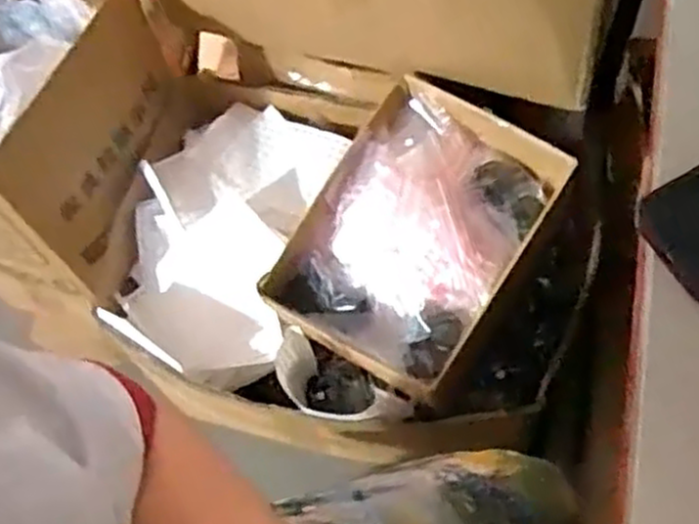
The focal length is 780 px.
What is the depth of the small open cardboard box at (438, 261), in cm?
91.3
